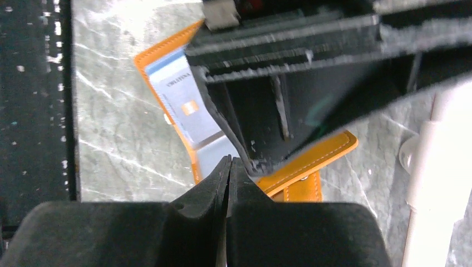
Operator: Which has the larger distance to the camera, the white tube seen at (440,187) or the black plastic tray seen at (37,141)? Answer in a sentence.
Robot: From the camera's viewpoint, the farther of the white tube seen at (440,187) and the black plastic tray seen at (37,141) is the black plastic tray.
